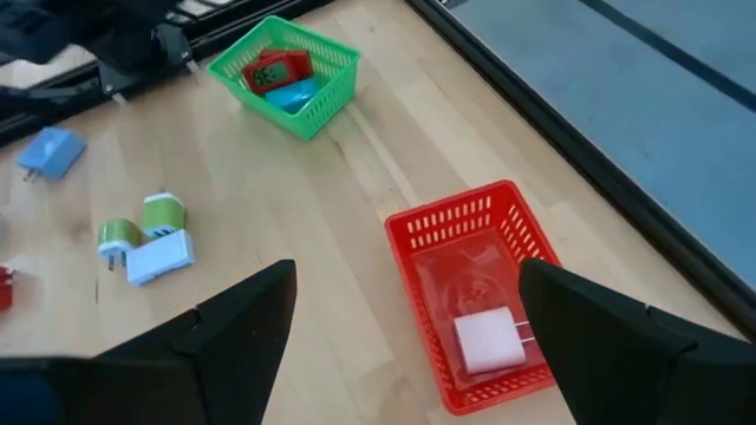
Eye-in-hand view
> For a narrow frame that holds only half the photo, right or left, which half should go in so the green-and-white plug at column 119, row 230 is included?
Left
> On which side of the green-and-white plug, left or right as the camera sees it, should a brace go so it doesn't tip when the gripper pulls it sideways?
Right
